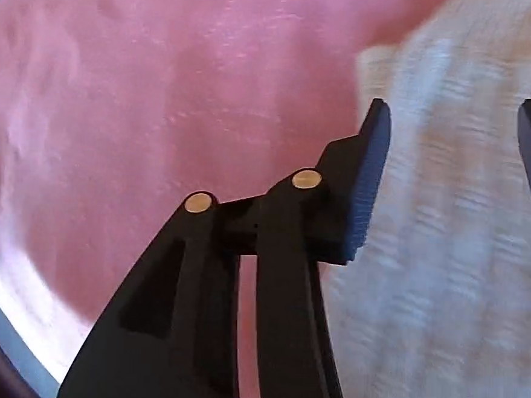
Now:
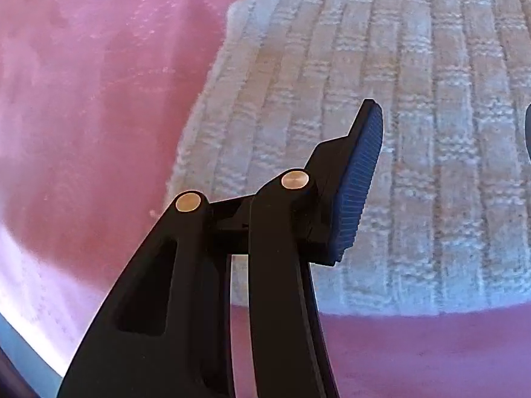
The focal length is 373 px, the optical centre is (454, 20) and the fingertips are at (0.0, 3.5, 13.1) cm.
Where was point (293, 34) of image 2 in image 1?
[475, 117]
